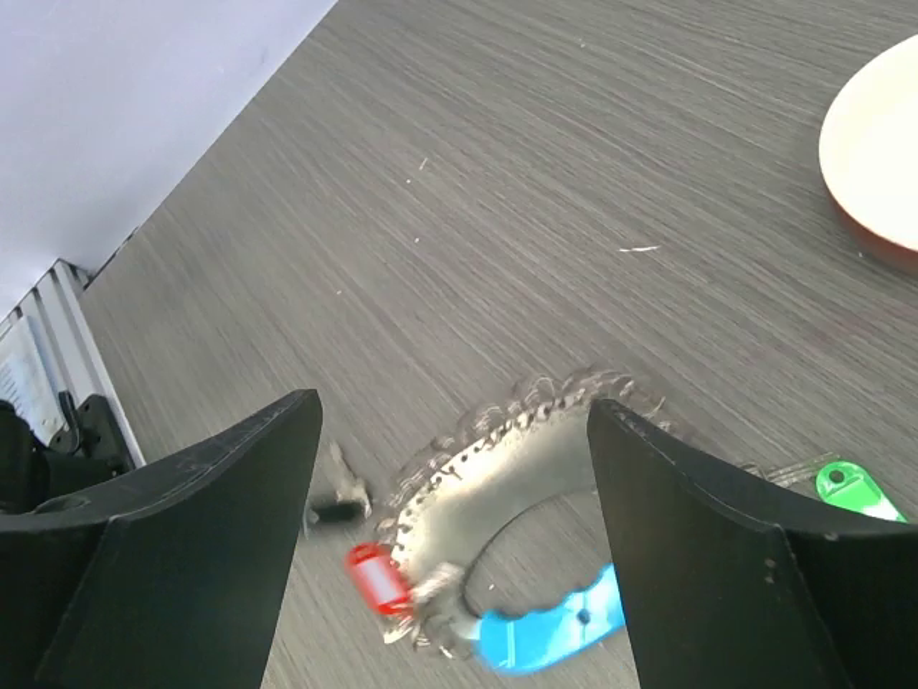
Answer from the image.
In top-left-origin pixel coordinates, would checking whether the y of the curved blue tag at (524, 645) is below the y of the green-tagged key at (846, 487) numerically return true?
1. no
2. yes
1
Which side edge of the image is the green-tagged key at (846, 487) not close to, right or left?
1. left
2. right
1
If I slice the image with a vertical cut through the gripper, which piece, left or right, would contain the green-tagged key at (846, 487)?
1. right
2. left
1
